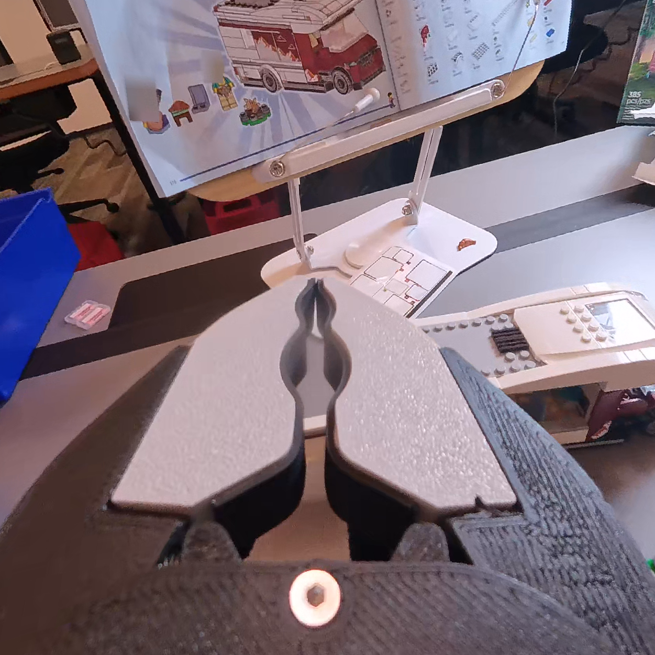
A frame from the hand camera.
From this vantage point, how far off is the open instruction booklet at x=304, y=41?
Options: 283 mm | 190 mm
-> 283 mm
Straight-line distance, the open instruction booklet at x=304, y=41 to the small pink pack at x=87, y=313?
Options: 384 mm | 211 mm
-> 384 mm
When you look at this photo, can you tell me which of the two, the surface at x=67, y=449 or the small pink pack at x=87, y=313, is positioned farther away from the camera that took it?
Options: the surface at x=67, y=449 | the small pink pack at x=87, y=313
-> the small pink pack at x=87, y=313
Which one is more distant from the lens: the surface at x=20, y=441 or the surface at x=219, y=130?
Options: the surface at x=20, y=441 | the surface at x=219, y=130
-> the surface at x=20, y=441
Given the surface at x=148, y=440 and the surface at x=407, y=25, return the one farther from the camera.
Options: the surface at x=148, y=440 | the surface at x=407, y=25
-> the surface at x=407, y=25
